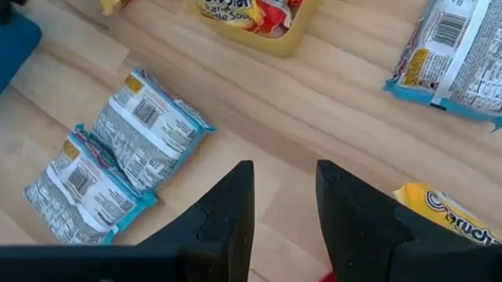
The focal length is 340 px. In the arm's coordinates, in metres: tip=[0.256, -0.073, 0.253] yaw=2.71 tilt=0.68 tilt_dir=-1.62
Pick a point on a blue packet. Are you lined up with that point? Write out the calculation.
Blue packet: pixel (151, 129)
Spot straight below the gripper: (340, 195)
Gap right in the picture ≈ -0.199 m
Gap up in the picture ≈ 0.073 m
Picture right, in the arm's axes = (cos(yaw), sin(yaw)) = (cos(2.71), sin(2.71)) = (-0.908, 0.418)
Picture up, in the arm's axes = (-sin(yaw), cos(yaw)) = (-0.418, -0.908)
Move = gap right * picture right + gap up * picture up = -0.199 * (-0.908, 0.418) + 0.073 * (-0.418, -0.908) = (0.150, -0.149) m
New position = tip + move = (0.256, -0.073) + (0.150, -0.149) = (0.406, -0.222) m
Length of the move = sqrt(0.150^2 + (-0.149)^2) = 0.211 m
Lined up (within 0.02 m)? 0.211 >= 0.02, so no
